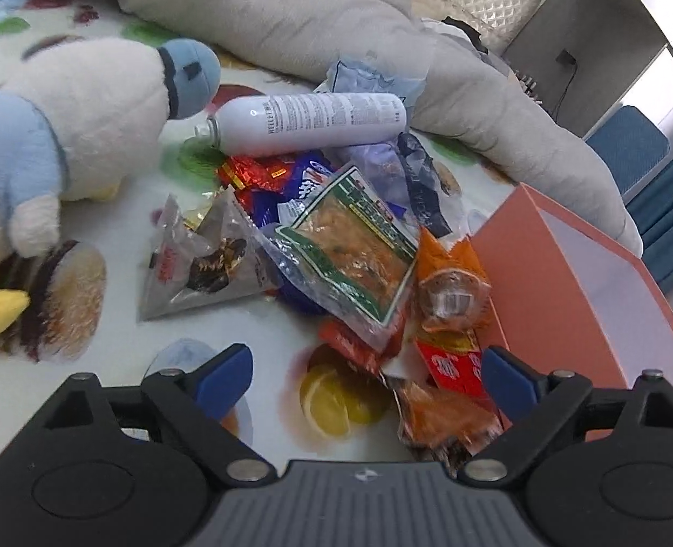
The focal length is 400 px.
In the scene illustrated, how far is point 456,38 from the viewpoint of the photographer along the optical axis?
0.992 metres

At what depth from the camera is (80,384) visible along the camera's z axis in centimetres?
8.3

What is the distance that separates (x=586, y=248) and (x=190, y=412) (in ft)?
1.667

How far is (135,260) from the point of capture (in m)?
0.248

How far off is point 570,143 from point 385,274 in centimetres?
76.1

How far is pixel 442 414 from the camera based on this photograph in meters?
0.234

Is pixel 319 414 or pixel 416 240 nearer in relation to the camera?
pixel 319 414

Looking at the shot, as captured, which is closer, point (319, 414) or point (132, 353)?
point (132, 353)

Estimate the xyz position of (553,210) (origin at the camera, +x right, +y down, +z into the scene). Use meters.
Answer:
(0.236, -0.068, 0.393)

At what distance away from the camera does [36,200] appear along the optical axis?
15.5cm

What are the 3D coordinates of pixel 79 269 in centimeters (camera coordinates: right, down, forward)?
(-16.6, -0.1, 22.3)

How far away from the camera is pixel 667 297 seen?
178.0 cm

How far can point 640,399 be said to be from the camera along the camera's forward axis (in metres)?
0.071

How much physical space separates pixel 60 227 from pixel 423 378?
0.293m

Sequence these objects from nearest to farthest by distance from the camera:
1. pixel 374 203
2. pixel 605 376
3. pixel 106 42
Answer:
pixel 106 42, pixel 605 376, pixel 374 203

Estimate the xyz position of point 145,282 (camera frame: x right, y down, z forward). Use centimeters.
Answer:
(-11.7, 0.6, 22.9)

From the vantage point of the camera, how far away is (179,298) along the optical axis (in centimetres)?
23.1

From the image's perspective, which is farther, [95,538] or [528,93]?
[528,93]

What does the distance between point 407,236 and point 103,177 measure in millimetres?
254

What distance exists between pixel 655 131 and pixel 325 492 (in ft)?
6.375

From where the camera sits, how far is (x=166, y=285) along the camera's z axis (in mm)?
225

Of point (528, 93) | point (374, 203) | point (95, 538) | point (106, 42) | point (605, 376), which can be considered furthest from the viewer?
point (528, 93)

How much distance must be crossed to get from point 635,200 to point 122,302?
2633mm
